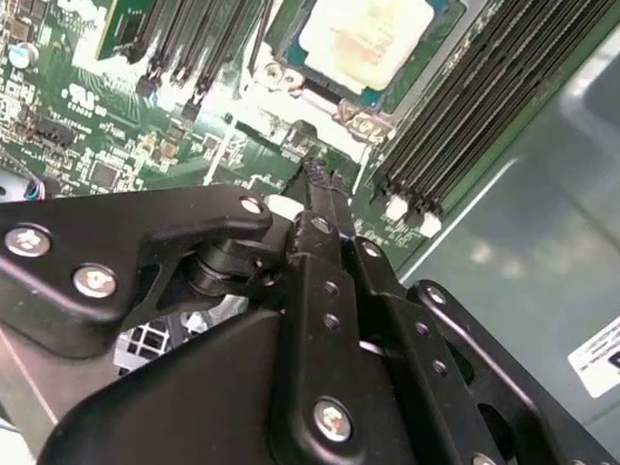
**Which is at less depth: the spot at pixel (456, 252) or the spot at pixel (243, 66)?**
The spot at pixel (243, 66)

**Report the point-to-point distance between the spot at pixel (226, 149) and the spot at pixel (407, 28). Round it.**
10 centimetres

**What is the Euclidean distance between the spot at pixel (121, 104) and the spot at pixel (456, 252)? Round it.**
17 centimetres

**If you stretched a string from the spot at pixel (244, 20) straight to the spot at pixel (100, 111), how long would it be? Round it.**
8 centimetres

